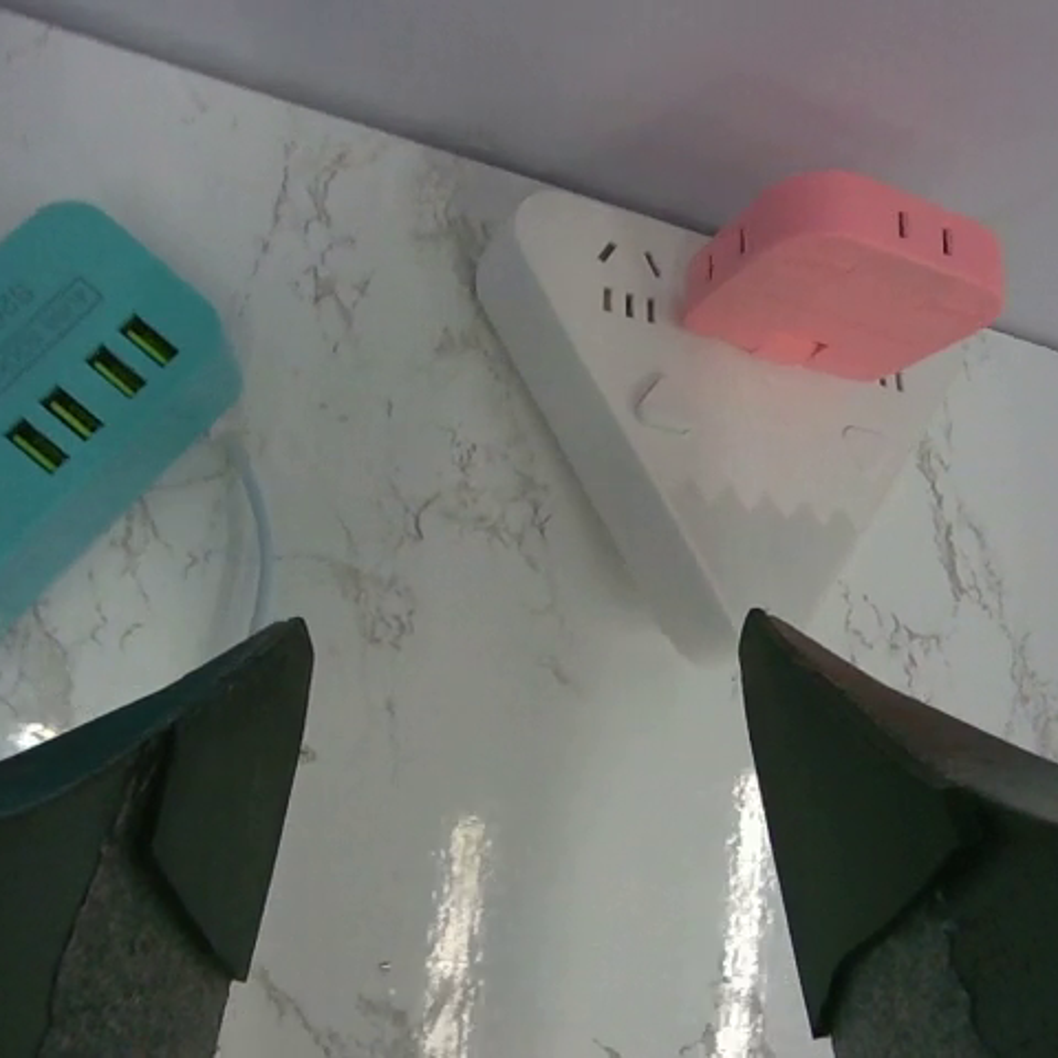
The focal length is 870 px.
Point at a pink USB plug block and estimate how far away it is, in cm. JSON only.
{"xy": [845, 276], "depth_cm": 19.2}
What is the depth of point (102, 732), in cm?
9.5
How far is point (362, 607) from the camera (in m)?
0.231
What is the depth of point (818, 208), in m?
0.181
